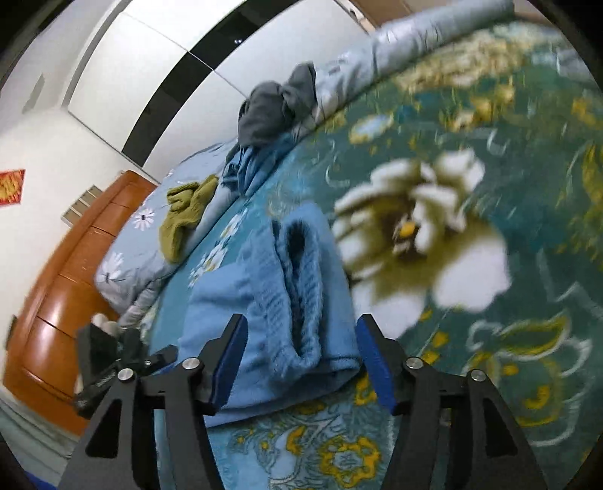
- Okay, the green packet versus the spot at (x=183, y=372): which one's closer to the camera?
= Can't see any green packet
- Give the pixel coordinates of the olive knit.
= (x=185, y=210)
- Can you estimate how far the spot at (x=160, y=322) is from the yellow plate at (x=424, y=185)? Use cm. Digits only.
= No yellow plate in this image
